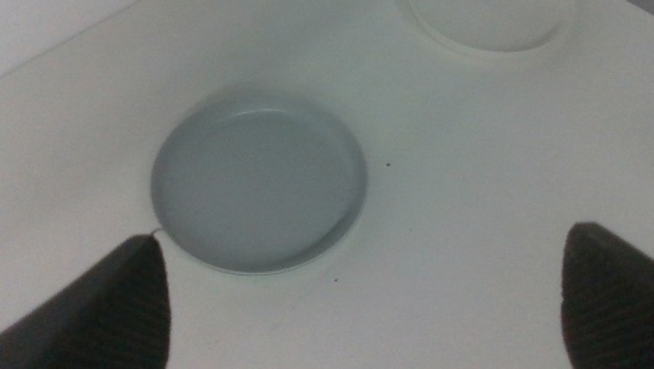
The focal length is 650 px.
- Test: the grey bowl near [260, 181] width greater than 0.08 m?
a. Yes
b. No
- a
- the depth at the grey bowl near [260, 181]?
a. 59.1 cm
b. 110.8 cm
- a
